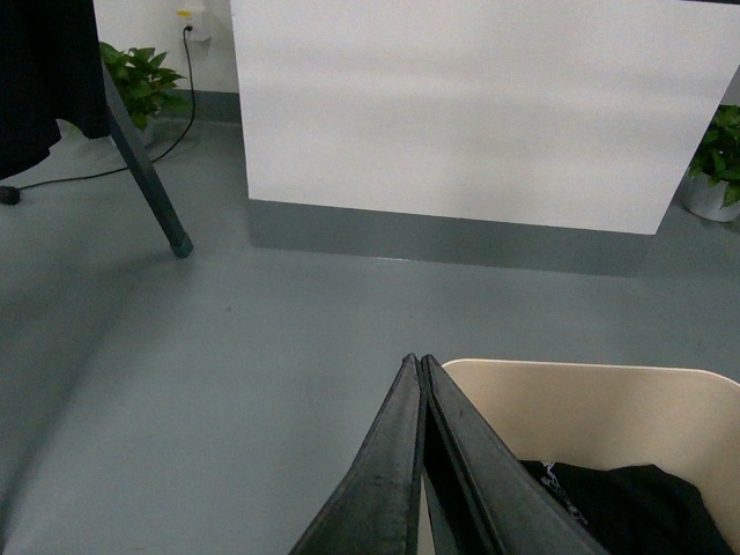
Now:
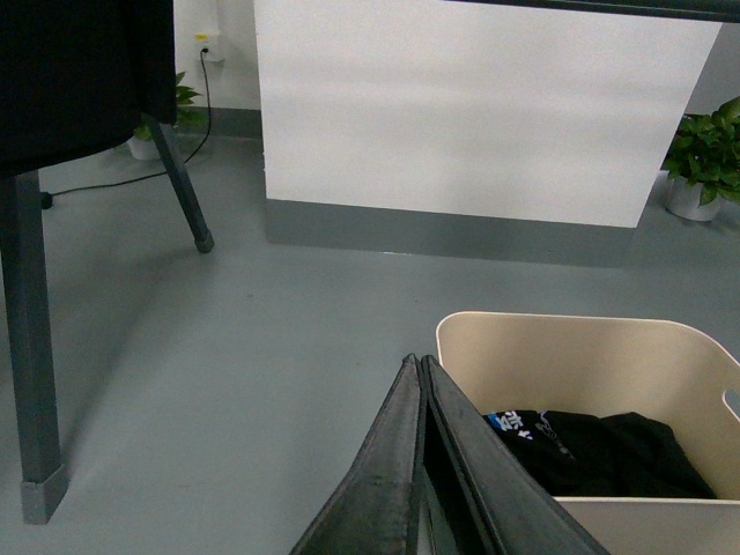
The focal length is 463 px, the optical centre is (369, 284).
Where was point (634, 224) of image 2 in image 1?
[653, 231]
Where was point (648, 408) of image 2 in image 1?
[669, 463]
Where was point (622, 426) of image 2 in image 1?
[640, 483]
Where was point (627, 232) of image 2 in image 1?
[645, 239]
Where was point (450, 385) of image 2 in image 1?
on the gripper
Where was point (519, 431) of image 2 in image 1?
hidden
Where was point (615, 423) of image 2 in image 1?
[632, 479]
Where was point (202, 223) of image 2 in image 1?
[178, 226]
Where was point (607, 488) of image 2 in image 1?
out of view
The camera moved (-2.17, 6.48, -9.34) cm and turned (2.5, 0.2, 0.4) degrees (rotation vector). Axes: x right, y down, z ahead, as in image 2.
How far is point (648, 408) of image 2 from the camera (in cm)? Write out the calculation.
In image 1: (669, 463)
Lens distortion: small
With the camera's turn undone = (669, 463) rotated by (-2.5, -0.2, -0.4) degrees = (673, 484)
Shift in y = 484 - 408 = 76 px
Pixels from centre = 484 - 284 = 200 px
Depth = (focal length * move down - pixels from centre * move ahead) / shift = (463 * 6.48 - 200 * (-9.34)) / 76 = (3000.24 - (-1868)) / 76 = 4868.24 / 76 = 64.1 cm
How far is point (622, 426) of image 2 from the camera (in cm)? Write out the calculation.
In image 1: (640, 483)
Lens distortion: small
With the camera's turn undone = (640, 483) rotated by (-2.5, -0.2, -0.4) degrees = (645, 505)
Shift in y = 505 - 426 = 79 px
Pixels from centre = 505 - 284 = 221 px
Depth = (focal length * move down - pixels from centre * move ahead) / shift = (463 * 6.48 - 221 * (-9.34)) / 79 = (3000.24 - (-2064.14)) / 79 = 5064.38 / 79 = 64.1 cm
